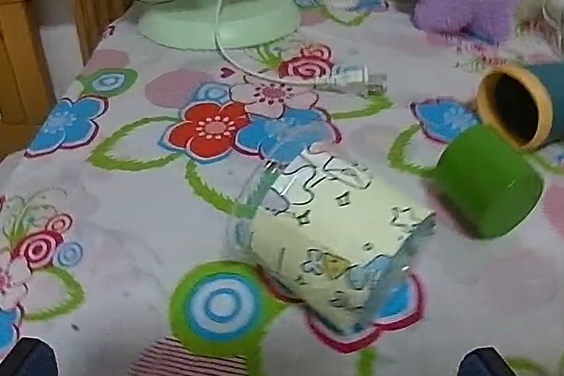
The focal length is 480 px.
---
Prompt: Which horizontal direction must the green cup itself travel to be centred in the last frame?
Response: Left.

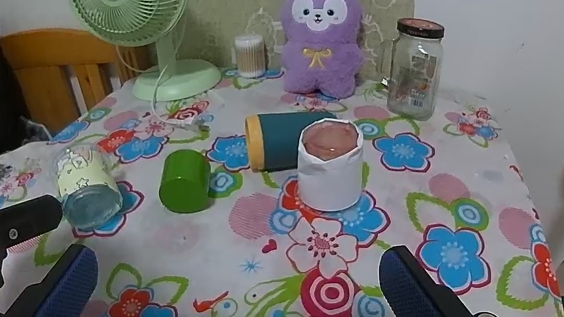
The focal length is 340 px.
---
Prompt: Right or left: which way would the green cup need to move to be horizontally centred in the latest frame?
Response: Right.

